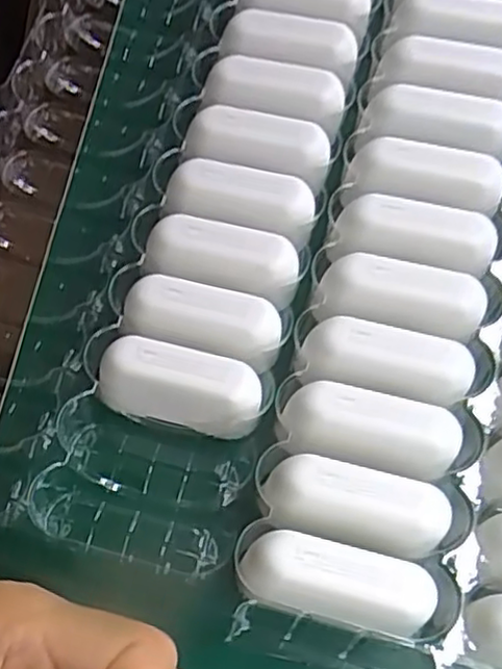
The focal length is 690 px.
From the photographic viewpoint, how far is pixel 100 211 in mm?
325

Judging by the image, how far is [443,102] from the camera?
34.5 cm

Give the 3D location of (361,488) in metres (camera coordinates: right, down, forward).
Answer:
(0.037, 0.054, 0.243)

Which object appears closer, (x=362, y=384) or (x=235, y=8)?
(x=362, y=384)

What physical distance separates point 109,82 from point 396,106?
13.3 cm

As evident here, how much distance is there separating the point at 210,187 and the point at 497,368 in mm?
134

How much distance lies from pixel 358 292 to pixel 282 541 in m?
0.107

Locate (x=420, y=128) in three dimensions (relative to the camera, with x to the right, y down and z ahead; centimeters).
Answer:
(6.5, -7.9, 33.6)

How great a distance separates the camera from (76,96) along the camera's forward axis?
1.170 feet

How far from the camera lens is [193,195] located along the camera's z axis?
12.25 inches

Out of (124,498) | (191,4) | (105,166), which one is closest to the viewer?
(124,498)

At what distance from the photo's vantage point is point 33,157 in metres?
0.340

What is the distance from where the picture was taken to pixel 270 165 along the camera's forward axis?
321 mm

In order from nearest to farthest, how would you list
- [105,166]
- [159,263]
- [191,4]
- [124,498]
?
1. [124,498]
2. [159,263]
3. [105,166]
4. [191,4]

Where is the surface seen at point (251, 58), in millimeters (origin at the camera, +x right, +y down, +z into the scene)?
(-4, -115, 348)

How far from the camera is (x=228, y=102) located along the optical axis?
1.108ft

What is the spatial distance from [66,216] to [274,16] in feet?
0.425

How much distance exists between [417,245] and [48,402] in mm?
157

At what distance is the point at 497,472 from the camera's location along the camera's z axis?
26.2 cm

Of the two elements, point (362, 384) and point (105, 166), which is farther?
point (105, 166)

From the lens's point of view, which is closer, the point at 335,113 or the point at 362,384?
the point at 362,384

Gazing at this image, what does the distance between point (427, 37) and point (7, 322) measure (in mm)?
223

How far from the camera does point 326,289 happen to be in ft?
0.969
